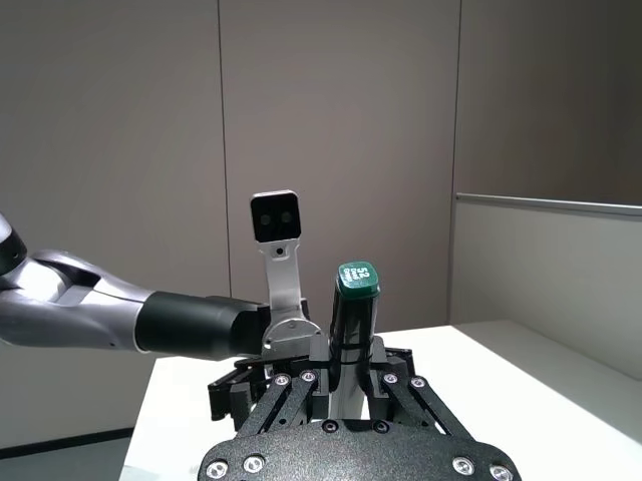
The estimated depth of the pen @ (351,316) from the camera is 0.16 m.
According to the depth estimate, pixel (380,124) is 1.72 m from the camera.
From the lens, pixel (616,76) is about 2.05 m away.
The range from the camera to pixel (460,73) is 1.79 m.
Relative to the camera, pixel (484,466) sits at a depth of 0.11 m.
